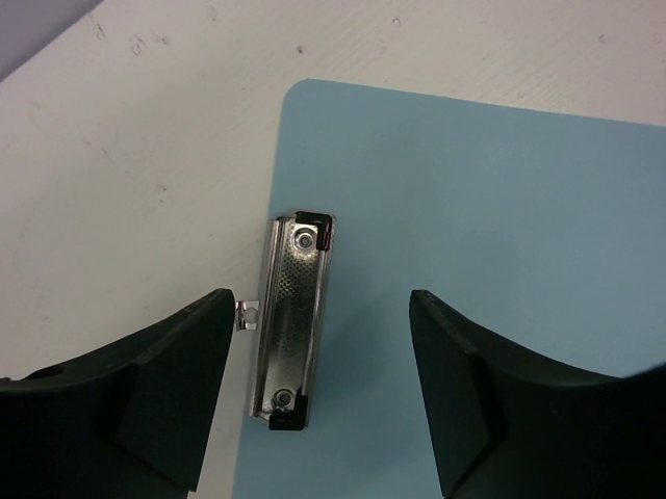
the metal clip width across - 0.03 m
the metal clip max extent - 0.09 m
